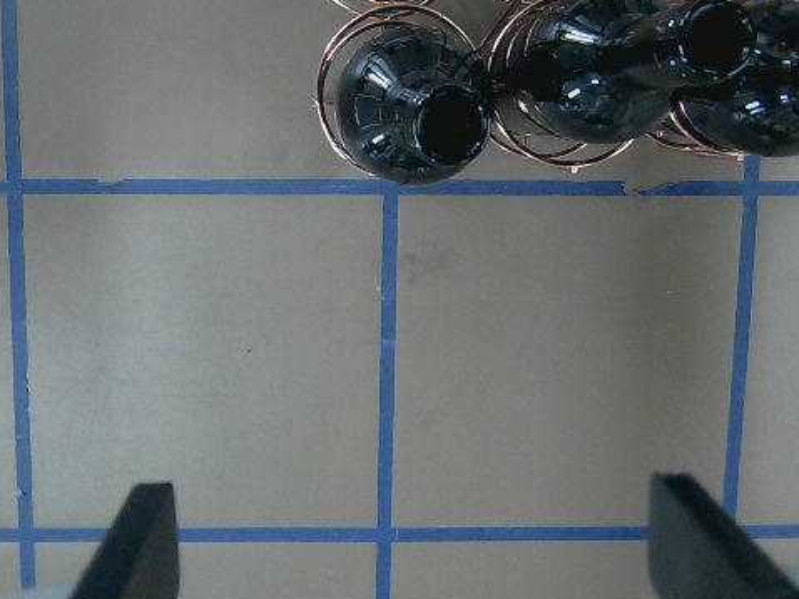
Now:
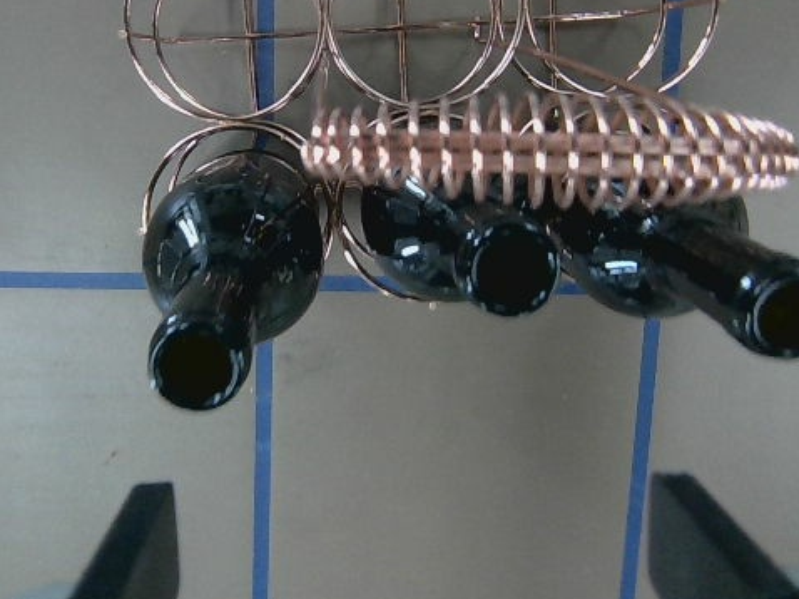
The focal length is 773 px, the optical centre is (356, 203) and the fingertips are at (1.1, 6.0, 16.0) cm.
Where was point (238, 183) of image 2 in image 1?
[413, 35]
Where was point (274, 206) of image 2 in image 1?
[455, 54]
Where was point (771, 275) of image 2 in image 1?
out of view
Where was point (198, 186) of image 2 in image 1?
[375, 45]
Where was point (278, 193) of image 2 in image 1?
[456, 43]
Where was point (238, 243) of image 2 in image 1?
[434, 76]
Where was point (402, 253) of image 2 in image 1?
[568, 95]
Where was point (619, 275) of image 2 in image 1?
[758, 113]
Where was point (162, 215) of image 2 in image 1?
[349, 76]
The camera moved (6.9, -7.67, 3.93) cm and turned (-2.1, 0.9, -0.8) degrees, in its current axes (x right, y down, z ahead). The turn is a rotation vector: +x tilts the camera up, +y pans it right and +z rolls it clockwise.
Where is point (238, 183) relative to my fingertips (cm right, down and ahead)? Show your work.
Match in image 1: (413, 35)
Lens distortion: small
Without the rotation = (413, 35) rotated by (2.1, -0.9, 0.8) degrees = (404, 6)
Shift in y = 6 − 183 = -177 px
Pixels from centre = 6 − 203 = -197 px
Depth = (focal length × move down − pixels from centre × move ahead) / shift = (773 × (-7.67) − (-197) × 3.93) / (-177) = (-5928.91 − (-774.21)) / (-177) = -5154.7 / (-177) = 29.1 cm
Right of the camera = (x − centre x) × depth / focal length = (238 − 356) × 29.1 / 773 = -4.4 cm
Down from the camera = (y − centre y) × depth / focal length = (183 − 203) × 29.1 / 773 = -0.8 cm
Offset = (right, down, depth) − fingertips = (-4.4, -0.8, 29.1) − (1.1, 6.0, 16.0) = (-5.5, -6.8, 13.1) cm
Would the fingertips close on that exact spot? no
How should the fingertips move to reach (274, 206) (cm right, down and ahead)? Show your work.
Match in image 1: (455, 54)
Lens distortion: small
Without the rotation = (455, 54) rotated by (2.1, -0.9, 0.8) degrees = (446, 26)
Shift in y = 26 − 206 = -180 px
Pixels from centre = 26 − 203 = -177 px
Depth = (focal length × move down − pixels from centre × move ahead) / shift = (773 × (-7.67) − (-177) × 3.93) / (-180) = (-5928.91 − (-695.61)) / (-180) = -5233.3 / (-180) = 29.1 cm
Right of the camera = (x − centre x) × depth / focal length = (274 − 356) × 29.1 / 773 = -3.1 cm
Down from the camera = (y − centre y) × depth / focal length = (206 − 203) × 29.1 / 773 = 0.1 cm
Offset = (right, down, depth) − fingertips = (-3.1, 0.1, 29.1) − (1.1, 6.0, 16.0) = (-4.2, -5.9, 13.1) cm
Would the fingertips close on that exact spot? no
